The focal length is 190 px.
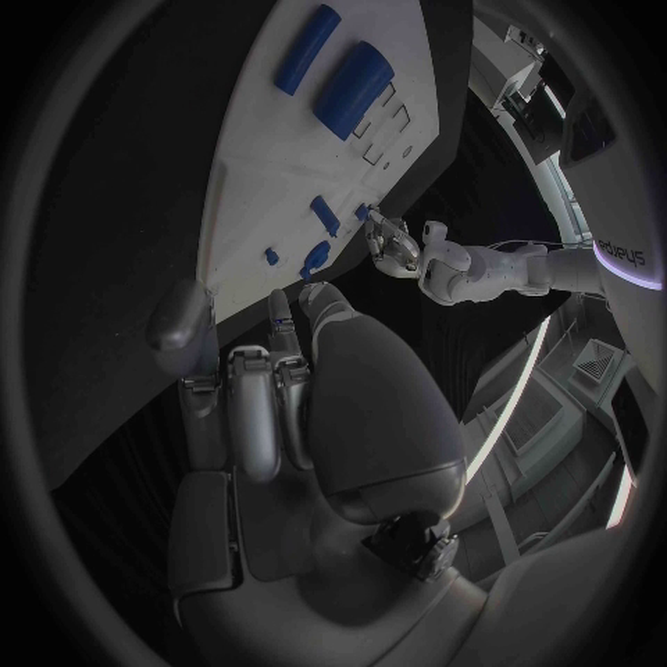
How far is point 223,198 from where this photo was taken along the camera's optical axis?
4.39 inches

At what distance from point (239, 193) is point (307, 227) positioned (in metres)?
0.139

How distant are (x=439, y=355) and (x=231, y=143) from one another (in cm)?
141.1

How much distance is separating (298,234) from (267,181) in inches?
4.48

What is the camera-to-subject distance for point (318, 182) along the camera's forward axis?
0.182 meters

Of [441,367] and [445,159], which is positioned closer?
[445,159]

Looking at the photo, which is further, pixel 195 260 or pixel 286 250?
pixel 286 250

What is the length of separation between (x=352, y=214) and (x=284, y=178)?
0.238 meters

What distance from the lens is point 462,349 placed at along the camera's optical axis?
1.251 m

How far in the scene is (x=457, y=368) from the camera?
1.251 m

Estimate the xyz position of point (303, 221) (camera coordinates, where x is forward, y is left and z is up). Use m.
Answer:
(0.226, 0.031, 0.116)

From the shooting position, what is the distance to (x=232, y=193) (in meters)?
0.116

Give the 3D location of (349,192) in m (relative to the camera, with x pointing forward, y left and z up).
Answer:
(0.268, -0.035, 0.181)

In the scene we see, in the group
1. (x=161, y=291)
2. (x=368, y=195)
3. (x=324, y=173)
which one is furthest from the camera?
(x=368, y=195)

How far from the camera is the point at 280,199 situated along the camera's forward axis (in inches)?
6.31

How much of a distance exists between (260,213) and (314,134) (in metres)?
0.079

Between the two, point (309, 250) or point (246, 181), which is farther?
point (309, 250)

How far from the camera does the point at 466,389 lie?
4.262 ft

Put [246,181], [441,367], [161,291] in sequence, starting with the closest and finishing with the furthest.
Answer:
[246,181] → [161,291] → [441,367]

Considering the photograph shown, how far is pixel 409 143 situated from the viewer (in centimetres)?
23.6

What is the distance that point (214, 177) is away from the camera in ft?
0.342

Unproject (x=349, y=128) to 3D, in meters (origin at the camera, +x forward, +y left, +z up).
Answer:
(0.112, -0.017, 0.128)

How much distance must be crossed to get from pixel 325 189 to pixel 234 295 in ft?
0.581
